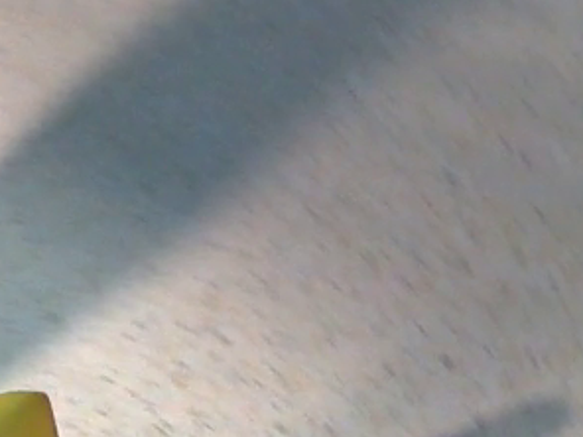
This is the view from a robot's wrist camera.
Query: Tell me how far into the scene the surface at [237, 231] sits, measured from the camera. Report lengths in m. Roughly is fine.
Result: 0.35
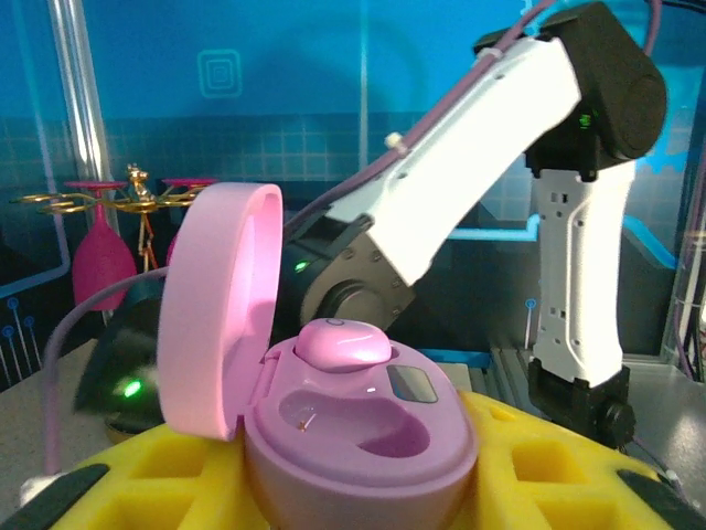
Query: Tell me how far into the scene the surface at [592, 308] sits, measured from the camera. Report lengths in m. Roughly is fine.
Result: 0.36
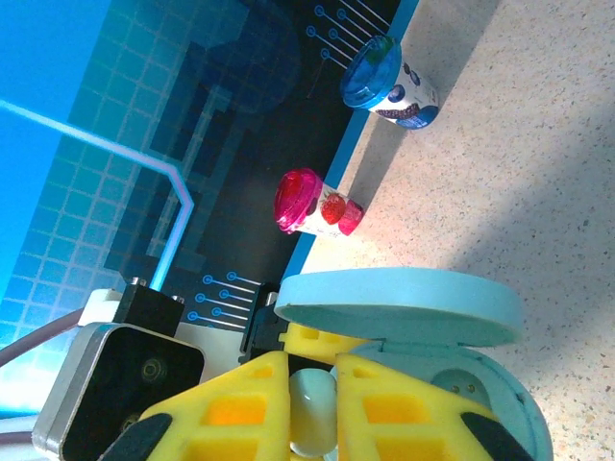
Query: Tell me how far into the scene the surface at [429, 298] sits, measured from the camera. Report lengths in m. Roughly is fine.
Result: 0.07
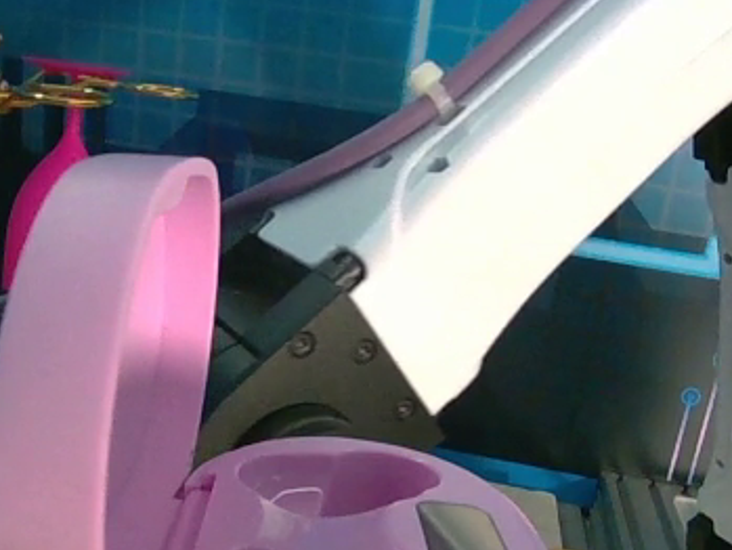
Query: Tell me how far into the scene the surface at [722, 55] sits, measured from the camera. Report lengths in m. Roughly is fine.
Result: 0.24
